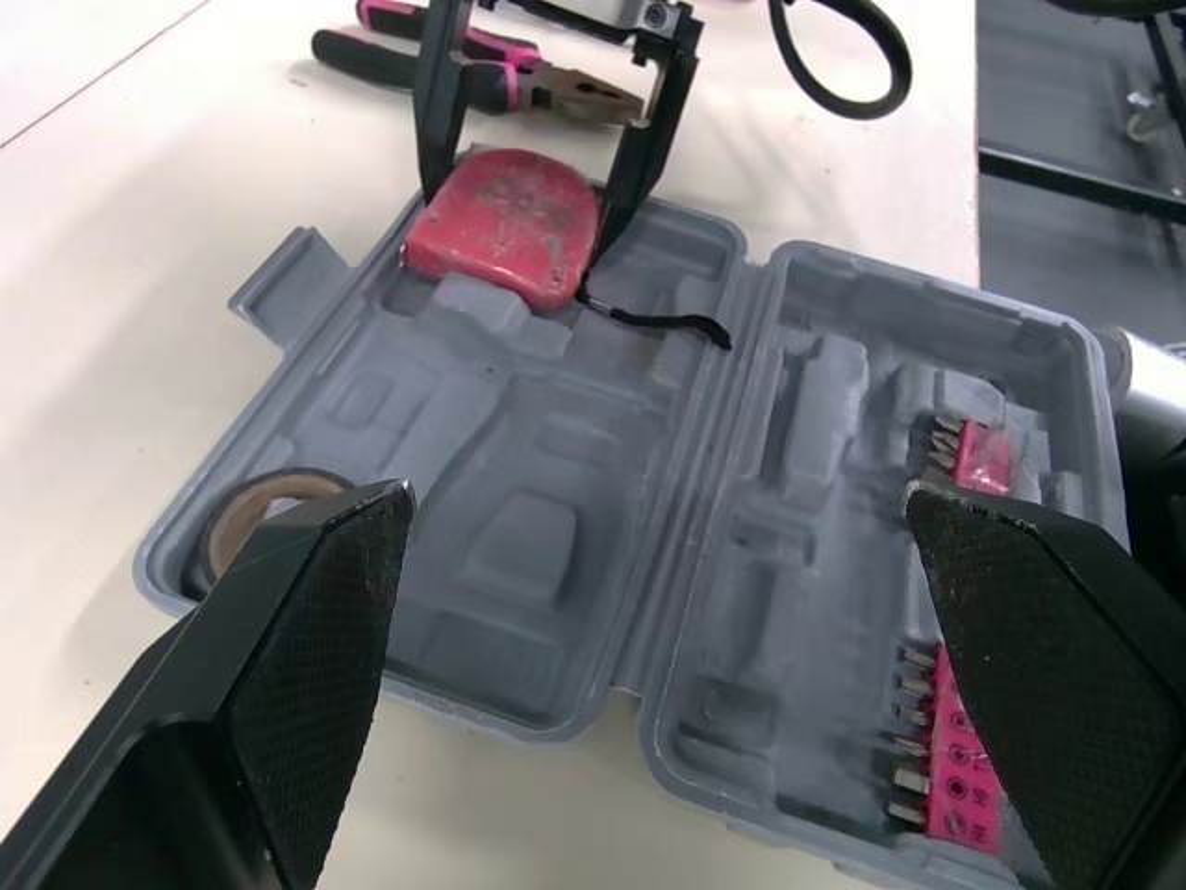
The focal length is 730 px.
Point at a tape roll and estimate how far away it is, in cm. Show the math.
Location: (265, 495)
Edges: (200, 551), (317, 470)
Size in pixels = sqrt((317 - 200)^2 + (551 - 470)^2) = 142 px
Real size ≈ 3.6 cm
Depth = focal length * real size / size in pixels = 730 * 3.6 / 142 = 18.5 cm
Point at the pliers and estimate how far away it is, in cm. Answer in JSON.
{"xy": [512, 78], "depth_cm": 32.4}
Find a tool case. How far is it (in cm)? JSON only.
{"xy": [660, 514], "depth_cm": 20.6}
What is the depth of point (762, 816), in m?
0.157
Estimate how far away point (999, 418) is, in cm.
23.5
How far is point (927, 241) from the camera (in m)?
0.313
